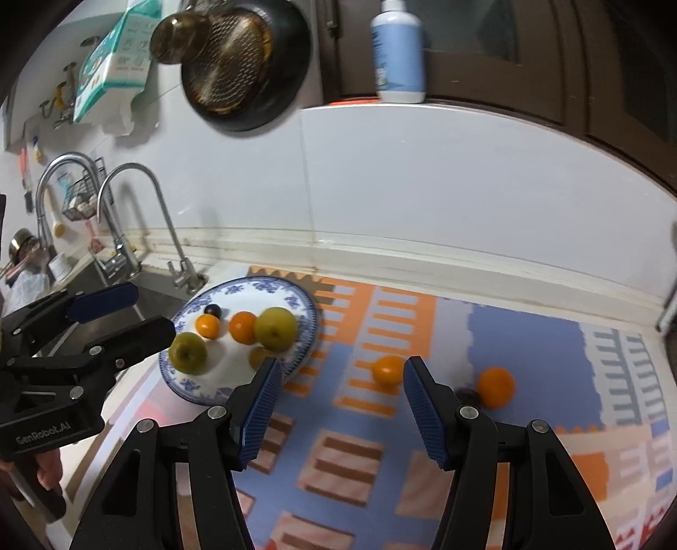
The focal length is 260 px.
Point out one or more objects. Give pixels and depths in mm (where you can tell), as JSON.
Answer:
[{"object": "bottle", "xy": [398, 55]}, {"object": "dark fruit", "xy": [468, 396], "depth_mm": 201}]

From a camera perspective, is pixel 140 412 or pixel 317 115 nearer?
pixel 140 412

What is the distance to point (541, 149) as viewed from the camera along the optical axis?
206 mm

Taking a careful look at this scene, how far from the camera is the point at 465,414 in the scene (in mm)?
72

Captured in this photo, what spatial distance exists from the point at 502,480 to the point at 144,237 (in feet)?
2.741

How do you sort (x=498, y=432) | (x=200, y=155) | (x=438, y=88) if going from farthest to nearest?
(x=200, y=155)
(x=438, y=88)
(x=498, y=432)

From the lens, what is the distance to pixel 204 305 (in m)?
0.350

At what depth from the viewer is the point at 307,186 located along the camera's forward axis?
1.133 ft

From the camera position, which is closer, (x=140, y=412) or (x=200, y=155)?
(x=140, y=412)

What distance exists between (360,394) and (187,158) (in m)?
0.470

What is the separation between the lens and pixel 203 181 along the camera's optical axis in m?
0.391

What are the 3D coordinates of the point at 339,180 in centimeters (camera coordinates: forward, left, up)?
(32.7, 0.5, 14.7)

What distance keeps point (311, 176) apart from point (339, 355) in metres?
0.238

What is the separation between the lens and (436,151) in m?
0.262

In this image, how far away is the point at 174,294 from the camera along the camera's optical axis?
423 mm

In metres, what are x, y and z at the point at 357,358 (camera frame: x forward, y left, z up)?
(0.276, -0.016, -0.073)

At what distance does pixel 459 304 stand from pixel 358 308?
0.136 metres

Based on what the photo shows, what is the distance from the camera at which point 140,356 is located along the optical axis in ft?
0.298
